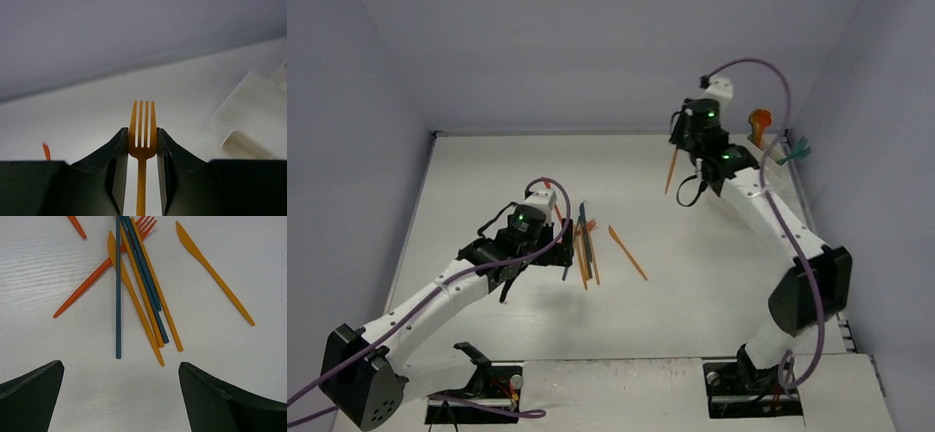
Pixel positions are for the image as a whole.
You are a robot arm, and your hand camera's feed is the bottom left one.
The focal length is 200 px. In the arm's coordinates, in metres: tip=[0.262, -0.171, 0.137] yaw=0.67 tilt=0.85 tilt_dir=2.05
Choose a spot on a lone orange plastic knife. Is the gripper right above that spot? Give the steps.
Lone orange plastic knife: pixel (214, 273)
Going straight down, the gripper lands at: (105, 350)
Offset right in the picture ≈ 0.155 m
Offset up in the picture ≈ 0.108 m
Picture right, in the arm's axes = (cos(yaw), sin(yaw)) = (cos(0.67), sin(0.67)) = (0.784, 0.621)
Picture up, in the arm's axes = (-sin(yaw), cos(yaw)) = (-0.621, 0.784)
Move = offset right × picture right + offset up × picture up = 0.155 × (0.784, 0.621) + 0.108 × (-0.621, 0.784) = (0.054, 0.181) m
New position = tip + move = (0.262, -0.171) + (0.054, 0.181) = (0.316, 0.010) m
Distance to move = √(0.054² + 0.181²) = 0.189 m
Lined up (within 0.02 m)? 0.189 ≥ 0.02, so no
